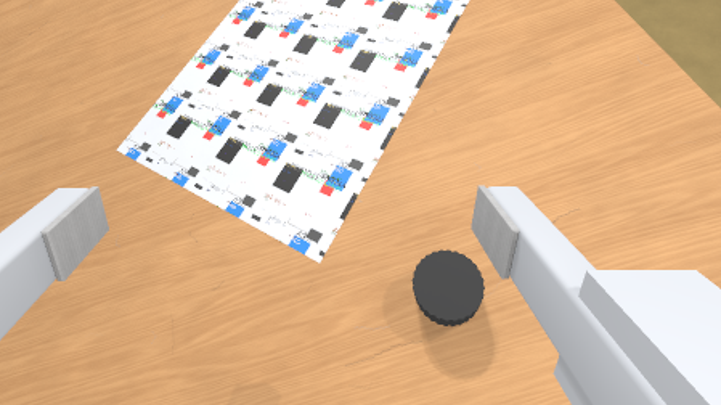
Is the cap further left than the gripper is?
nope

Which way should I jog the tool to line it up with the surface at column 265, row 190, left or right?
left

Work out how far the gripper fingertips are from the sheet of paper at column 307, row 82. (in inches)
approx. 8.9 inches

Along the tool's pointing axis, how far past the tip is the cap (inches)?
approx. 2.4 inches

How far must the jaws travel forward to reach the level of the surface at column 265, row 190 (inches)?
approx. 6.1 inches

